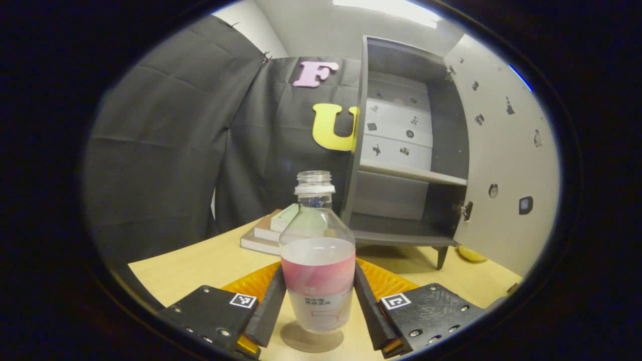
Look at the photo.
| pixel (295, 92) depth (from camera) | 895 millimetres. |
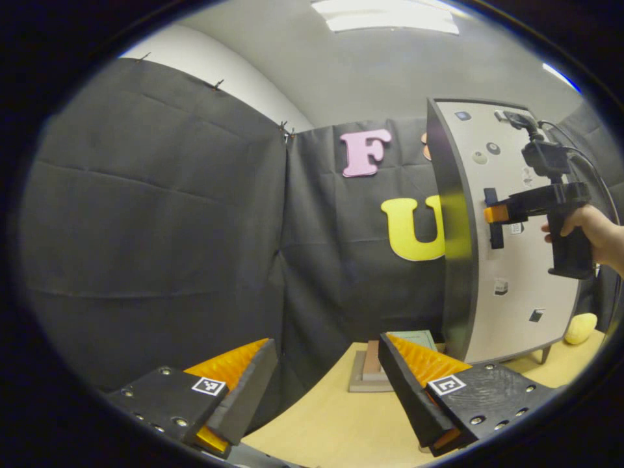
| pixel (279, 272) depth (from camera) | 1027 millimetres. |
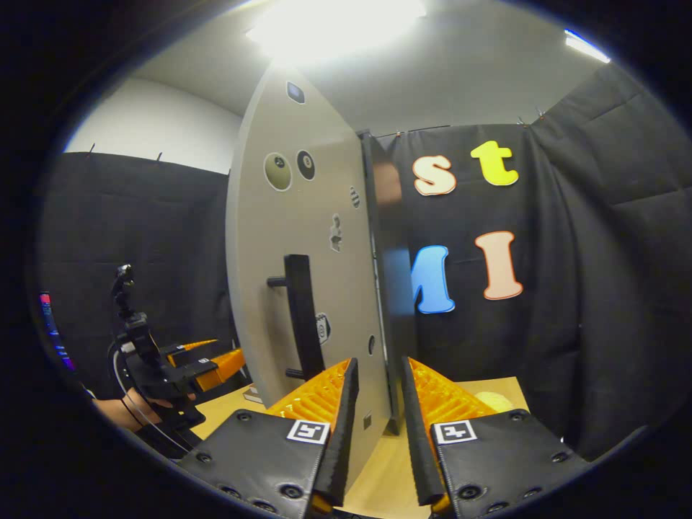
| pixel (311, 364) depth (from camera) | 166 millimetres. |
